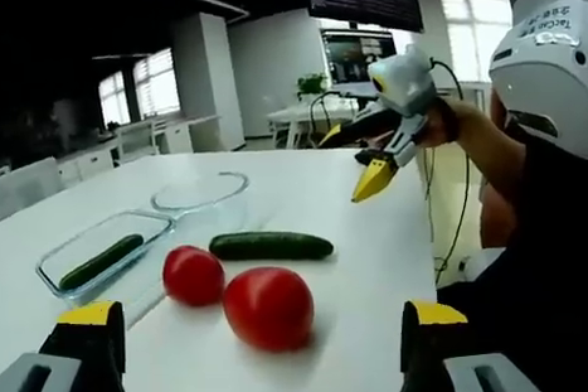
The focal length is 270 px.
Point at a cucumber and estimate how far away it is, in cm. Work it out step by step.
Pixel: (254, 245)
Opposite edges: (209, 246), (333, 246)
Size in the image = 333 − 209 = 124 px
Actual size ≈ 15.5 cm
Distance = focal length × actual size / size in the image = 270 × 15.5 / 124 = 33.8 cm
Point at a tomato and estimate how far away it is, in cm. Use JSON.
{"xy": [268, 303], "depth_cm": 17.3}
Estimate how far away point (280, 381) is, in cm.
15.7
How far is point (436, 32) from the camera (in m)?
3.184
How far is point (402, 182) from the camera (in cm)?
47.2
